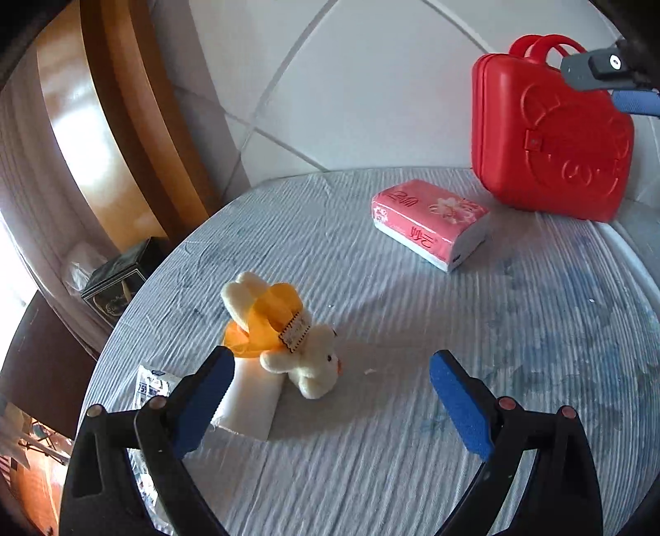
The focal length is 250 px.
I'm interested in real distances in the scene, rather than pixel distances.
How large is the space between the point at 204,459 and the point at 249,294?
0.161 meters

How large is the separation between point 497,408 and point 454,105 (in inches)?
19.06

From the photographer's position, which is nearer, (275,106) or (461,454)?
(461,454)

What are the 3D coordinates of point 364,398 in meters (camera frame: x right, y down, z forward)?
(0.028, 0.096, 0.187)

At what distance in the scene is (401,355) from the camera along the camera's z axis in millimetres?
206

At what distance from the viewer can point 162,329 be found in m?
0.282

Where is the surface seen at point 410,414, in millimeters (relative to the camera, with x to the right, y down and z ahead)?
(63, 105, 169)

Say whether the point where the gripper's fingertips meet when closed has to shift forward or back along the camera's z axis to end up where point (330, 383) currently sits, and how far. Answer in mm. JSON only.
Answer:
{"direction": "forward", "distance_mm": 48}

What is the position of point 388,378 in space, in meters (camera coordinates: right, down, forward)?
(0.049, 0.082, 0.194)

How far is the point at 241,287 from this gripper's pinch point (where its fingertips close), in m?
0.080

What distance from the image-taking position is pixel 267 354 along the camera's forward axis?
15.4 cm

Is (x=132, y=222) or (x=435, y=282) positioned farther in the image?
(x=132, y=222)

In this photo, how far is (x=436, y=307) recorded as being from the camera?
0.752 ft

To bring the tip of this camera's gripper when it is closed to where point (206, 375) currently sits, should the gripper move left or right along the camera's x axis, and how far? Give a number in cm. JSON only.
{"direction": "left", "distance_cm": 4.9}

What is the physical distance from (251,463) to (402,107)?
1.793 feet

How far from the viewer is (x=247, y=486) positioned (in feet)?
0.477

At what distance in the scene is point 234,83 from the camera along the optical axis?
370mm

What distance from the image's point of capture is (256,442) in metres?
0.173

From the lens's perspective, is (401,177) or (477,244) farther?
(401,177)

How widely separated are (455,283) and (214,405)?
242 mm

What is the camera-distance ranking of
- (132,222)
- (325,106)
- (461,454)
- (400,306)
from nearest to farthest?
(461,454), (400,306), (325,106), (132,222)

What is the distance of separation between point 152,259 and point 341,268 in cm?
49.2

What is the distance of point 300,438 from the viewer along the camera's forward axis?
0.172 meters

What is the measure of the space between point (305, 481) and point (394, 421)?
0.084 meters

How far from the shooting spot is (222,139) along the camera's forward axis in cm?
47.1

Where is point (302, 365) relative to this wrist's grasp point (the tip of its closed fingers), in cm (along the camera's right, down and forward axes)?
(-1.9, 2.6, 4.0)

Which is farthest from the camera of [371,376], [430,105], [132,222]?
[132,222]
